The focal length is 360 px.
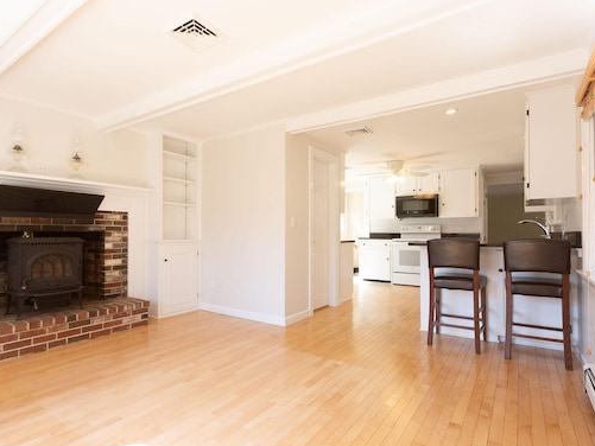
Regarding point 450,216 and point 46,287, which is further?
point 450,216

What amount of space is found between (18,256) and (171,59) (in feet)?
7.28

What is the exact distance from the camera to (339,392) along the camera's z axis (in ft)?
7.82

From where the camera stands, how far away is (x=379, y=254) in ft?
25.4

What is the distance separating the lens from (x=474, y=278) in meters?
3.31

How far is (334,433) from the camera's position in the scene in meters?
1.88

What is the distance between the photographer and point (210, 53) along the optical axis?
2659mm

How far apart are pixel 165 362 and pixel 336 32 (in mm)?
2683

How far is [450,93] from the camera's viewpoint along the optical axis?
315 centimetres

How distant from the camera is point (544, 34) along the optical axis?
249cm

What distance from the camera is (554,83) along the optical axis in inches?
119

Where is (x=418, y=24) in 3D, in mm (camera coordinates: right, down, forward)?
(679, -1127, 2168)

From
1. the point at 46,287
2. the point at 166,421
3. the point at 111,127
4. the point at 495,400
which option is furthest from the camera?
the point at 111,127

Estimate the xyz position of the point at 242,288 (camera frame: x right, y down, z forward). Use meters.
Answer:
(-0.68, 0.81, 4.41)

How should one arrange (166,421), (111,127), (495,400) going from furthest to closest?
(111,127) > (495,400) > (166,421)

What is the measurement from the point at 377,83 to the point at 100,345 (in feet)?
11.0

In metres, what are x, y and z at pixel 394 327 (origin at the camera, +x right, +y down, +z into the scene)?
(1.05, 1.15, 4.06)

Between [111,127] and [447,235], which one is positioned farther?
[447,235]

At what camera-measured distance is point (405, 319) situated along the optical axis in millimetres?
4456

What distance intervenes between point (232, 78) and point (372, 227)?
5977mm

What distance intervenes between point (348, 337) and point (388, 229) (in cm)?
482

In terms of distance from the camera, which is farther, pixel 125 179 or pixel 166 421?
pixel 125 179

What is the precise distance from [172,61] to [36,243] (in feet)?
6.83
